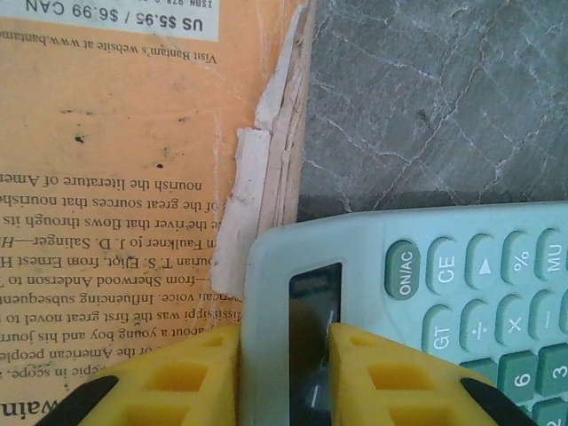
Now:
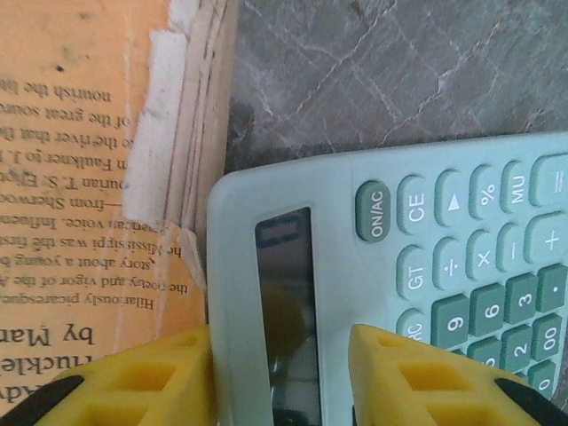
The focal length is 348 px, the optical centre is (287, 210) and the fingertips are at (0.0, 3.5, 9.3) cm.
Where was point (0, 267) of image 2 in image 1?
[106, 341]
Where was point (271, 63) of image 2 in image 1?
[351, 169]
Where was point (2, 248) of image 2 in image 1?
[107, 323]
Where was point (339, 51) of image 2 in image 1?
[409, 153]
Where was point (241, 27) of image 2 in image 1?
[326, 141]
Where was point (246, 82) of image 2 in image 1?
[330, 187]
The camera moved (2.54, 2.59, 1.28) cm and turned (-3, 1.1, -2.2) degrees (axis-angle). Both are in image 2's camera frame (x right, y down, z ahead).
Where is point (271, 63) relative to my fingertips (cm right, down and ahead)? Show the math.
Same point in image 1: (351, 169)
Lens distortion: small
Corrected for the turn = (351, 169) rotated by (3, -1.1, 2.2) degrees = (346, 153)
Shift in y = 153 - 63 = 90 px
Pixels from centre = 153 - 210 = -57 px
Depth = (focal length × move down - pixels from centre × move ahead) / shift = (348 × 2.59 - (-57) × 1.28) / 90 = (901.32 - (-72.96)) / 90 = 974.28 / 90 = 10.8 cm
Right of the camera = (x - centre x) × depth / focal length = (271 - 287) × 10.8 / 348 = -0.5 cm
Down from the camera = (y - centre y) × depth / focal length = (63 - 210) × 10.8 / 348 = -4.6 cm
Offset = (right, down, depth) - fingertips = (-0.5, -4.6, 10.8) - (0.0, 3.5, 9.3) = (-0.5, -8.1, 1.5) cm
Would closing now pinch that exact spot? no
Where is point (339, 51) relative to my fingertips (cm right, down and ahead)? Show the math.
Same point in image 1: (409, 153)
Lens distortion: small
Corrected for the turn = (409, 153) rotated by (3, -1.1, 2.2) degrees = (405, 139)
Shift in y = 139 - 51 = 88 px
Pixels from centre = 139 - 210 = -71 px
Depth = (focal length × move down - pixels from centre × move ahead) / shift = (348 × 2.59 - (-71) × 1.28) / 88 = (901.32 - (-90.88)) / 88 = 992.2 / 88 = 11.3 cm
Right of the camera = (x - centre x) × depth / focal length = (339 - 287) × 11.3 / 348 = 1.7 cm
Down from the camera = (y - centre y) × depth / focal length = (51 - 210) × 11.3 / 348 = -5.2 cm
Offset = (right, down, depth) - fingertips = (1.7, -5.2, 11.3) - (0.0, 3.5, 9.3) = (1.7, -8.7, 2.0) cm
Would closing now pinch that exact spot? no
